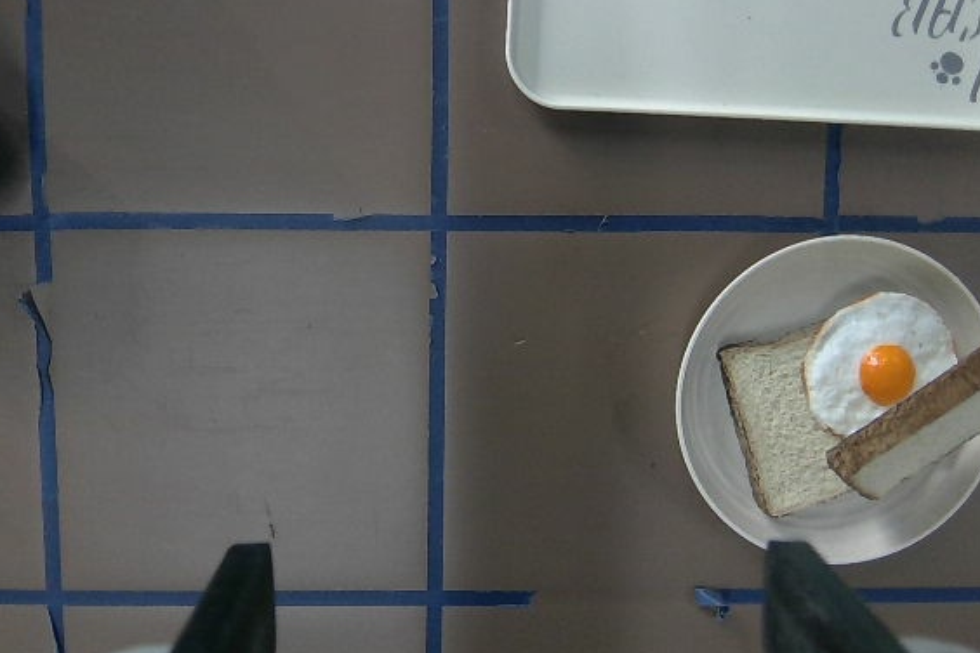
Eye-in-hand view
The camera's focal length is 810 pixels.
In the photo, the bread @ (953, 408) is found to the right of the gripper.
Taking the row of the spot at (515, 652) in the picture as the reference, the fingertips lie above it.
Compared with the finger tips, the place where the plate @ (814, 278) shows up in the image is higher.
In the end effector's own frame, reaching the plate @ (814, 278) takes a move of 20.5 cm right, 1.8 cm up and 33.2 cm forward.
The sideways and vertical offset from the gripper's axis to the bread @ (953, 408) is 26.4 cm right and 4.9 cm down.
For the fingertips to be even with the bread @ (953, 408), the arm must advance 28.3 cm.
